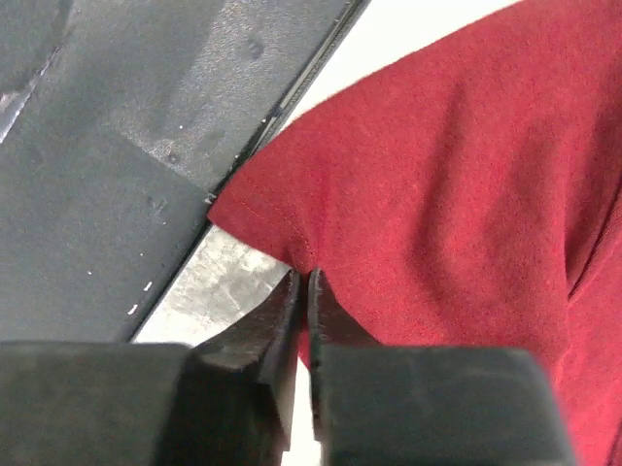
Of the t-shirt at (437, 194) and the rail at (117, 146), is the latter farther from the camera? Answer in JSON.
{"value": false}
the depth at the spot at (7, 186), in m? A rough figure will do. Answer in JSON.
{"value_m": 0.12}
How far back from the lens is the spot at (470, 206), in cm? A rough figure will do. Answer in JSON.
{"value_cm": 15}
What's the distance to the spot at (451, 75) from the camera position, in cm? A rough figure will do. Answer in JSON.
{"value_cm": 14}
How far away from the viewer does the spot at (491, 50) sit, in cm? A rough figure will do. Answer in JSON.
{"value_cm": 14}
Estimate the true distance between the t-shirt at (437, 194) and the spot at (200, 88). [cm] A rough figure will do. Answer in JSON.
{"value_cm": 9}
